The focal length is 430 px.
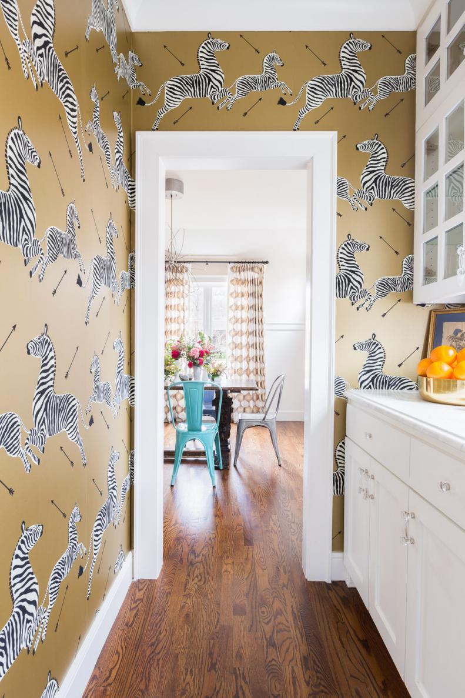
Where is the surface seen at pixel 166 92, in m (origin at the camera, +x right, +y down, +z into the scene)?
(-0.33, -1.27, 2.13)

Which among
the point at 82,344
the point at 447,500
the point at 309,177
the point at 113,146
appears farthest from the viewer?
the point at 309,177

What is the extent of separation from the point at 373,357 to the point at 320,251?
58 cm

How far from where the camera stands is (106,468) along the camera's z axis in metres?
1.74

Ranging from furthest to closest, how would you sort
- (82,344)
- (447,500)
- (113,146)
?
(113,146)
(82,344)
(447,500)

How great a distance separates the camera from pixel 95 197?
5.24 feet

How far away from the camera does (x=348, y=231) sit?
2.12 m

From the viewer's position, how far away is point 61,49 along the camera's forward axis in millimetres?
1250

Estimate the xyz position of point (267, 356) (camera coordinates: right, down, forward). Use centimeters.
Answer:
(52, 11, 632)

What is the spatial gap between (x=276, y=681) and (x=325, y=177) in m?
2.11

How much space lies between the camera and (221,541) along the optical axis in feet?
8.34

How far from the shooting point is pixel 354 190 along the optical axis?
2.12 metres

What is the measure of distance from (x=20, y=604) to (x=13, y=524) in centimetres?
20

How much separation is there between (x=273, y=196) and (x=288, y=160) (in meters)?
2.61

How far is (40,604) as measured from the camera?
1.12 meters

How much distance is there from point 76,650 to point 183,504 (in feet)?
5.74

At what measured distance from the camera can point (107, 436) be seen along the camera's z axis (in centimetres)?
176

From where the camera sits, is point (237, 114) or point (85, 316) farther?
point (237, 114)

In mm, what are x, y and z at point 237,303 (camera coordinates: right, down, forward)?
(69, -668, 6246)

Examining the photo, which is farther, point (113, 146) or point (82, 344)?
point (113, 146)

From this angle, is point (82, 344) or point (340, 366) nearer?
point (82, 344)

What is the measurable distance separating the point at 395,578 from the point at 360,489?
48 cm

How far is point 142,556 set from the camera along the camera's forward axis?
2.12 m
